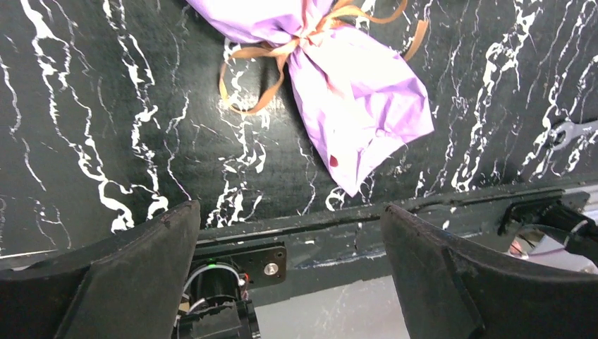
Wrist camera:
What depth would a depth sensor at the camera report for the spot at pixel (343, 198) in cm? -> ~41.1 centimetres
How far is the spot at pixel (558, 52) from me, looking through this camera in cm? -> ~40.7 centimetres
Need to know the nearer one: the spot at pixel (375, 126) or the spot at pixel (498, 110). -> The spot at pixel (375, 126)
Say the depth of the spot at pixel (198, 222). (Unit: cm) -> ~15.2 centimetres
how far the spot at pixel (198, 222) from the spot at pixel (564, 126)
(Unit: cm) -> ~57.6 centimetres
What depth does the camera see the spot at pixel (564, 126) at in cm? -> ~47.0 centimetres
